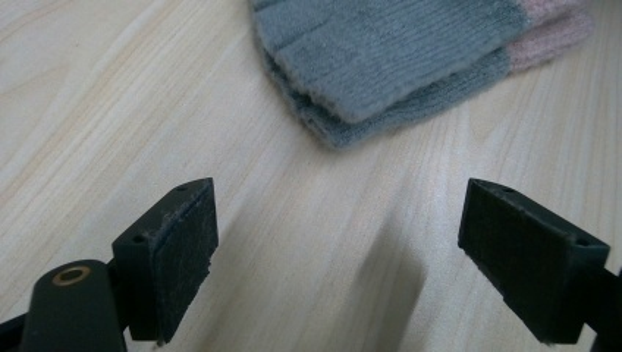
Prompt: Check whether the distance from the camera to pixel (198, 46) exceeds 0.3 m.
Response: Nope.

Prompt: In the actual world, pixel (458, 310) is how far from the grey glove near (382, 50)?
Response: 0.103 m.

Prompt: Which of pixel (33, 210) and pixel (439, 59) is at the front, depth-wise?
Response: Pixel (33, 210).

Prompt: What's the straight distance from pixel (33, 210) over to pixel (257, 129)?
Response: 0.082 m.

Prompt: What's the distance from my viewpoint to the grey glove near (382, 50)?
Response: 0.131 m.

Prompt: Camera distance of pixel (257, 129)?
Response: 0.129 m.

